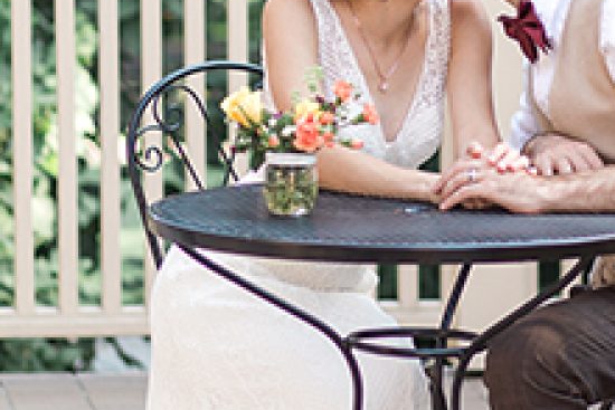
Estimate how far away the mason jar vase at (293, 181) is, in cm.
580.6
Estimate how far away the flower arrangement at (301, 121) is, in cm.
591.7
